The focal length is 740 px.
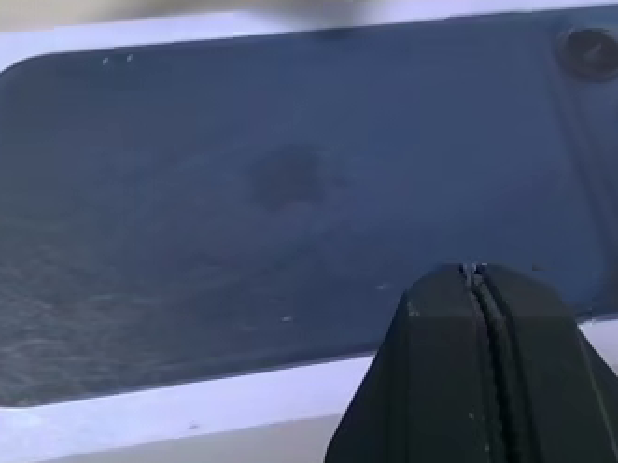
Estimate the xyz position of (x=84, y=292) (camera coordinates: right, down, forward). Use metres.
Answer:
(-0.034, 0.009, 0.119)

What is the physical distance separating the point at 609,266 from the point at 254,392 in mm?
64

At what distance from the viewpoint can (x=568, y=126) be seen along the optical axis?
0.144 meters

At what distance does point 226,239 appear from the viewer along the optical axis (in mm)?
123

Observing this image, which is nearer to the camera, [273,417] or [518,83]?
[273,417]

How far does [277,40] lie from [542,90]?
2.19 inches

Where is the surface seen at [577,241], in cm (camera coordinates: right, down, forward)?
(4.6, 0.2, 12.3)

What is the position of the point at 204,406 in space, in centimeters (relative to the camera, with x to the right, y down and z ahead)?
(-1.5, 2.5, 10.8)

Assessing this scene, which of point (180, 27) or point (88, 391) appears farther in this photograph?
point (180, 27)

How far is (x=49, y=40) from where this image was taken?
0.149 m

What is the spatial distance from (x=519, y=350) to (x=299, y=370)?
0.047 m

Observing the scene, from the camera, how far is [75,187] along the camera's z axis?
129 mm

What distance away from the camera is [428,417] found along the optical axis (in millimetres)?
63

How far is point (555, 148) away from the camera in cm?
13.9

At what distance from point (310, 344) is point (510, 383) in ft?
0.160

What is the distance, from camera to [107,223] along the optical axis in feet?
0.411

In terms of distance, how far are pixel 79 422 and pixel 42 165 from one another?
47mm

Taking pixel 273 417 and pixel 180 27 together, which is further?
pixel 180 27

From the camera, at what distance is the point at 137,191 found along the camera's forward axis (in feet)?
0.422

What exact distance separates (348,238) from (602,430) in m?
0.066

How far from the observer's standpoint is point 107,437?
0.352 feet
